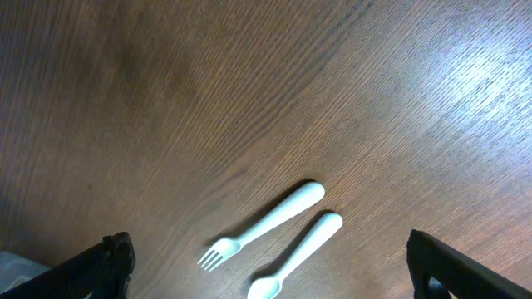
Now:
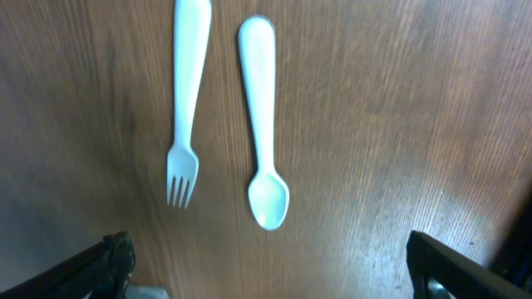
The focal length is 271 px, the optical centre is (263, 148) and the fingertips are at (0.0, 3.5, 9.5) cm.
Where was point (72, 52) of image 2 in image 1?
[215, 155]
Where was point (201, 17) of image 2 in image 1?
[313, 198]
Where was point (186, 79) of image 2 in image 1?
[279, 215]
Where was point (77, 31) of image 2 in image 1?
[230, 150]
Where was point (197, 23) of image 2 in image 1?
[309, 197]
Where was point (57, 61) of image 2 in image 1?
[198, 152]
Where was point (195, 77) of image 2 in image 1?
[283, 218]
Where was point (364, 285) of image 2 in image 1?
out of view
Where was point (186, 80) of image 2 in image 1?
[278, 216]
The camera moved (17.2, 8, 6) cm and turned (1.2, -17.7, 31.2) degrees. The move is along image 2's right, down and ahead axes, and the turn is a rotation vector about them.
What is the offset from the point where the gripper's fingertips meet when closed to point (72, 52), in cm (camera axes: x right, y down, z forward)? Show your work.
In image 1: (215, 155)
Lens distortion: small
With the camera's turn undone = (215, 155) rotated by (-1.2, 17.7, -31.2) degrees = (307, 162)
Shift in x = 307 - 72 = 235 px
Pixels from centre = 307 - 263 = 44 px
Depth = (focal length * move right - pixels from centre * move ahead) / shift = (271 * 17.2 - 44 * 6) / 235 = (4661.2 - 264) / 235 = 4397.2 / 235 = 18.7 cm
Right of the camera: about -13.4 cm
Down from the camera: about -6.7 cm
Offset = (right, down, depth) - fingertips = (-13.4, -6.7, 18.7) - (0.0, 3.5, 9.5) = (-13.4, -10.2, 9.2) cm
If I closed now, would that point be between the fingertips? no
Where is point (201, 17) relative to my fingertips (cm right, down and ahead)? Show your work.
In image 1: (313, 198)
Lens distortion: small
With the camera's turn undone = (313, 198) rotated by (-1.2, 17.7, -31.2) degrees = (428, 148)
Shift in x = 428 - 201 = 227 px
Pixels from centre = 428 - 263 = 165 px
Depth = (focal length * move right - pixels from centre * move ahead) / shift = (271 * 17.2 - 165 * 6) / 227 = (4661.2 - 990) / 227 = 3671.2 / 227 = 16.2 cm
Right of the camera = (x - centre x) * depth / focal length = (201 - 263) * 16.2 / 271 = -3.7 cm
Down from the camera = (y - centre y) * depth / focal length = (17 - 148) * 16.2 / 271 = -7.8 cm
Offset = (right, down, depth) - fingertips = (-3.7, -7.8, 16.2) - (0.0, 3.5, 9.5) = (-3.7, -11.3, 6.7) cm
If I closed now, would that point be between the fingertips? no
